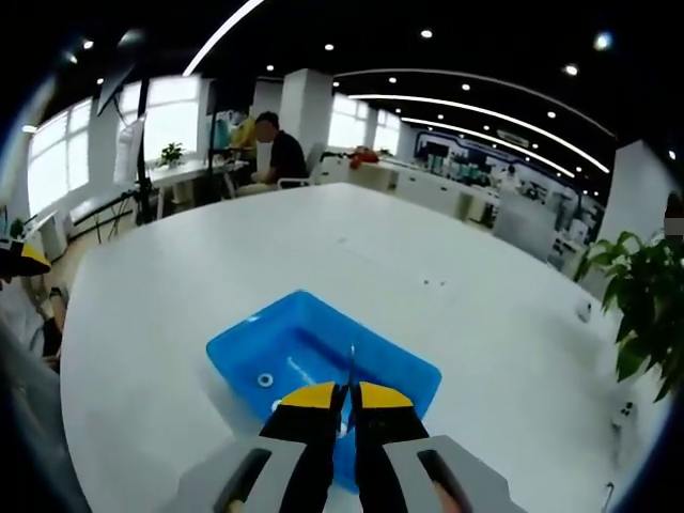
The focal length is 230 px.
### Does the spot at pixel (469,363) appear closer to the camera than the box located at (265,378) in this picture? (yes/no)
No.

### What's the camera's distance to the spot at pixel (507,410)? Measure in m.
0.171

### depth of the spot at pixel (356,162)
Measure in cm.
273.9

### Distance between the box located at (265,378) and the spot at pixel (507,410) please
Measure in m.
0.269

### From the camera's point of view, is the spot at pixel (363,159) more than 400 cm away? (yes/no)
No.

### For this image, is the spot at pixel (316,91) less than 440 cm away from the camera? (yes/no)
Yes.

